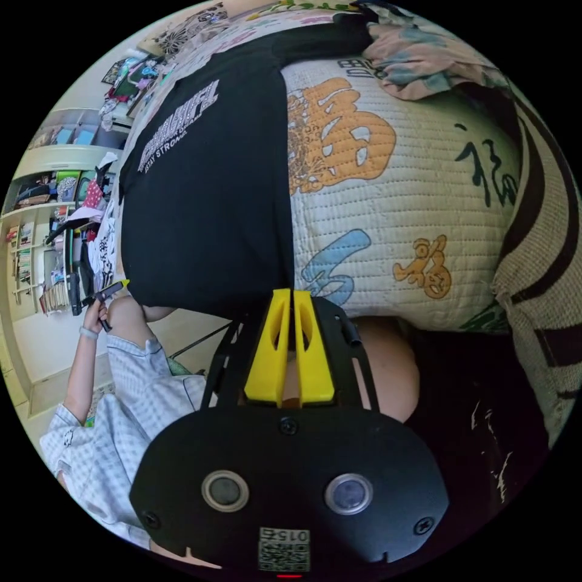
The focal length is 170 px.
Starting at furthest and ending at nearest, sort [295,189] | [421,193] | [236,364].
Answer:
[295,189], [421,193], [236,364]

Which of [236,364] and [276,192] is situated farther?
[276,192]

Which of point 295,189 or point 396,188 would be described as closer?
point 396,188

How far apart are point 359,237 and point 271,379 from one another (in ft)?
0.400

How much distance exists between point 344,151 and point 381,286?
12.4cm

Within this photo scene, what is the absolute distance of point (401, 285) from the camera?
122 mm

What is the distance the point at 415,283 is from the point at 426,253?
1.02 inches

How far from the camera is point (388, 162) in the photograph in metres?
0.102

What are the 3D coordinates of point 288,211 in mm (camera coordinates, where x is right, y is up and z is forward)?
(-2, 81, 151)

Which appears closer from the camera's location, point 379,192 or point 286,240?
point 379,192

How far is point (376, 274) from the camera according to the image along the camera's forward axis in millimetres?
128

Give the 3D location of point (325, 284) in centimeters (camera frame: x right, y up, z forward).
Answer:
(3.0, 1.1, 14.9)

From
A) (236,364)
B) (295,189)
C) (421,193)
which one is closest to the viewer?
(236,364)

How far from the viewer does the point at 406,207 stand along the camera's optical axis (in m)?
0.106

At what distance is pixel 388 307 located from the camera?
13.4 centimetres

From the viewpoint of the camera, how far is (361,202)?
0.398 feet

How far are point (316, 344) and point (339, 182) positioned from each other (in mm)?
133

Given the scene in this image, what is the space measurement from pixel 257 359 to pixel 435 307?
14.9 centimetres

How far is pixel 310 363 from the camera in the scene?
2.75 inches

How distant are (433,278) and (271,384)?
14.2 cm

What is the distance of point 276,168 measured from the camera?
0.146m

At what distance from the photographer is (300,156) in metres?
0.135

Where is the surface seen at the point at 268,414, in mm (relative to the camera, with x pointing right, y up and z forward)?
(-7, -39, 47)
